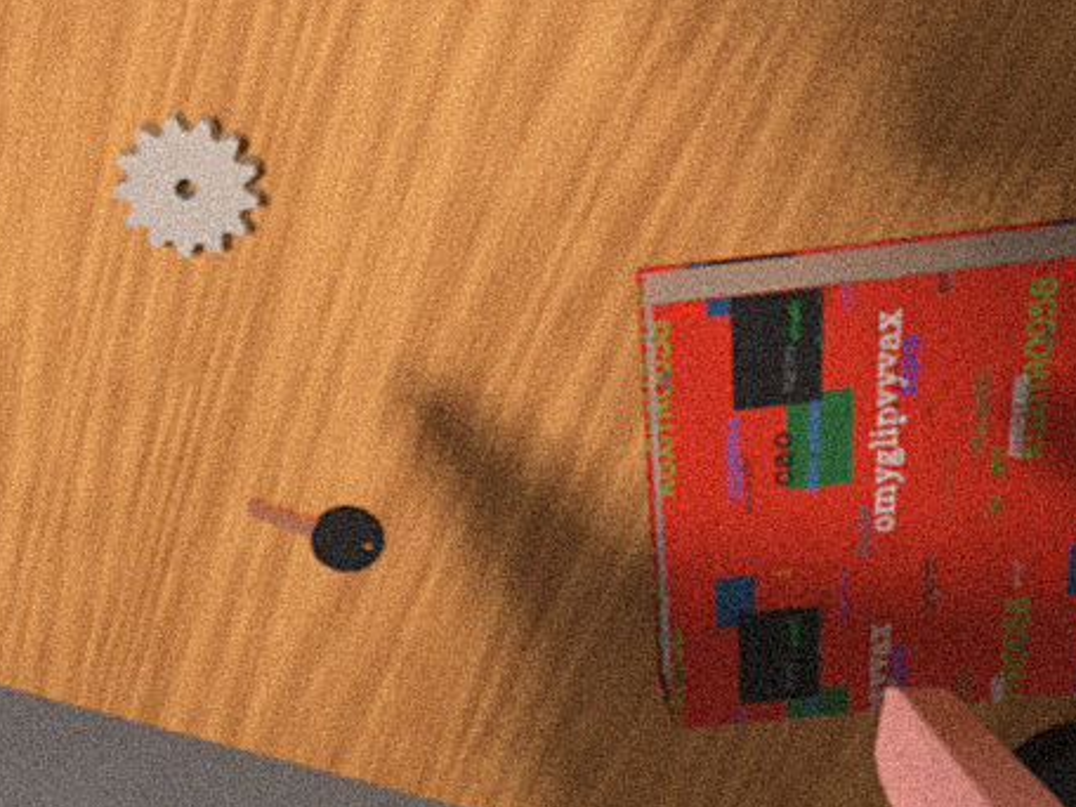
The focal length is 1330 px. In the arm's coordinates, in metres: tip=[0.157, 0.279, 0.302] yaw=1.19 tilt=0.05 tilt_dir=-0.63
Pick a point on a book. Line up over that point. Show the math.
Book: at (935, 466)
Spot straight below the gripper: (352, 47)
Gap right in the picture ≈ 0.169 m
Gap up in the picture ≈ -0.112 m
Picture right, in the arm's axes = (cos(yaw), sin(yaw)) = (cos(1.19), sin(1.19)) = (0.372, 0.928)
Picture up, in the arm's axes = (-sin(yaw), cos(yaw)) = (-0.928, 0.372)
Move = gap right × picture right + gap up × picture up = 0.169 × (0.372, 0.928) + (-0.112) × (-0.928, 0.372) = (0.167, 0.115) m
Target = tip + move = (0.157, 0.279) + (0.167, 0.115) = (0.324, 0.394) m
Length of the move = √(0.167² + 0.115²) = 0.203 m
Lined up already (within 0.02 m)? 0.203 ≥ 0.02, so no
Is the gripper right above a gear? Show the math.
Gear: at (197, 163)
Spot straight below the gripper: (352, 47)
Gap right in the picture ≈ -0.043 m
Gap up in the picture ≈ -0.031 m
Picture right, in the arm's axes = (cos(yaw), sin(yaw)) = (cos(1.19), sin(1.19)) = (0.372, 0.928)
Picture up, in the arm's axes = (-sin(yaw), cos(yaw)) = (-0.928, 0.372)
Move = gap right × picture right + gap up × picture up = -0.043 × (0.372, 0.928) + (-0.031) × (-0.928, 0.372) = (0.013, -0.051) m
Target = tip + move = (0.157, 0.279) + (0.013, -0.051) = (0.170, 0.228) m
Length of the move = √(0.013² + (-0.051)²) = 0.053 m
Lined up (within 0.02 m)? 0.053 ≥ 0.02, so no
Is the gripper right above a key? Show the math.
Key: at (331, 534)
Spot straight below the gripper: (352, 47)
Gap right in the picture ≈ -0.007 m
Gap up in the picture ≈ -0.155 m
Picture right, in the arm's axes = (cos(yaw), sin(yaw)) = (cos(1.19), sin(1.19)) = (0.372, 0.928)
Picture up, in the arm's axes = (-sin(yaw), cos(yaw)) = (-0.928, 0.372)
Move = gap right × picture right + gap up × picture up = -0.007 × (0.372, 0.928) + (-0.155) × (-0.928, 0.372) = (0.141, -0.064) m
Target = tip + move = (0.157, 0.279) + (0.141, -0.064) = (0.298, 0.215) m
Length of the move = √(0.141² + (-0.064)²) = 0.155 m
Lined up (within 0.02 m)? 0.155 ≥ 0.02, so no
